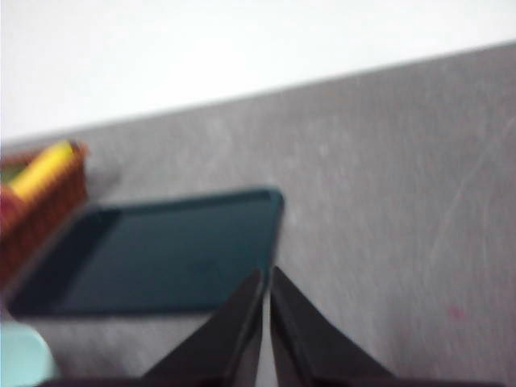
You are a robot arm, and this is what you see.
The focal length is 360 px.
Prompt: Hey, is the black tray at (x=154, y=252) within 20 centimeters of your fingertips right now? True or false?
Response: False.

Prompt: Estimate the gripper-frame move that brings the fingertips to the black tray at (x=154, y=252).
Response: Left 11.2 centimeters, then down 11.9 centimeters, then forward 21.8 centimeters.

